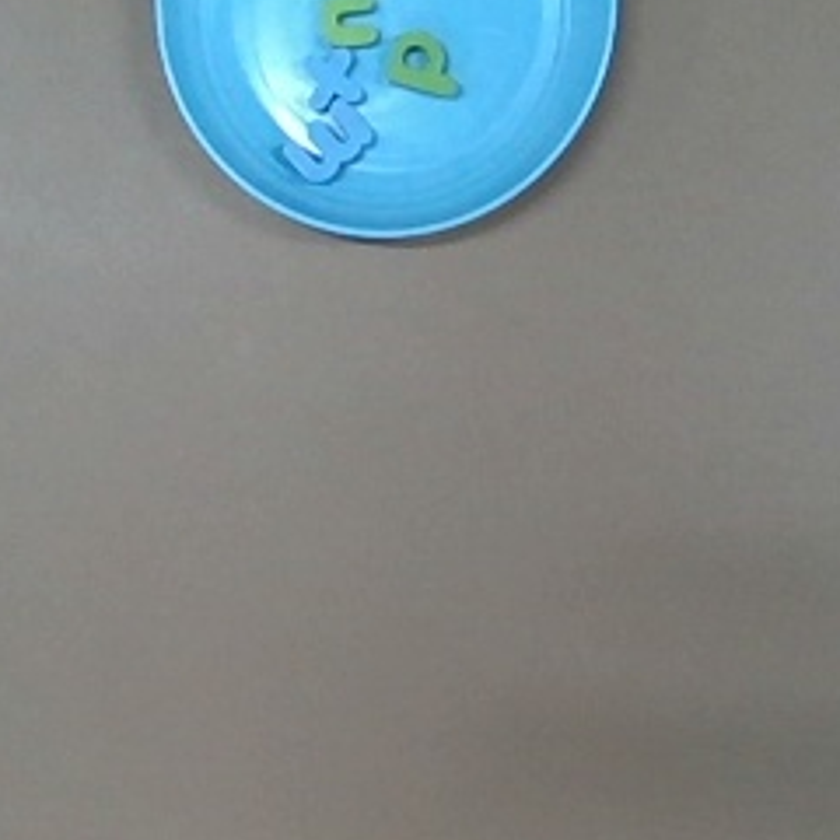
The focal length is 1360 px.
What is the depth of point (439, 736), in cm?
64.9
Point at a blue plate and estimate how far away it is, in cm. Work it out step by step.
Location: (386, 1)
Edges: (155, 1), (621, 1)
Span in pixels = 621 − 155 = 466 px
Actual span ≈ 20.1 cm
Depth = focal length × actual span ÷ span in pixels = 1360 × 20.1 ÷ 466 = 58.7 cm
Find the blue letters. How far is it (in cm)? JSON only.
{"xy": [327, 124], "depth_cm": 60.6}
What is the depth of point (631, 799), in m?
0.65
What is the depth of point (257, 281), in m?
0.62
